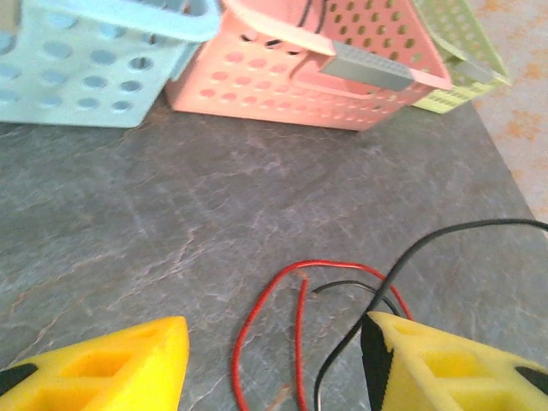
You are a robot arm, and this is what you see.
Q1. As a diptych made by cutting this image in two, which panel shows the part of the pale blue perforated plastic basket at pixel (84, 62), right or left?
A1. Left.

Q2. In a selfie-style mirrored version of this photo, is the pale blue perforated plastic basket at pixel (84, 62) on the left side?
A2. No.

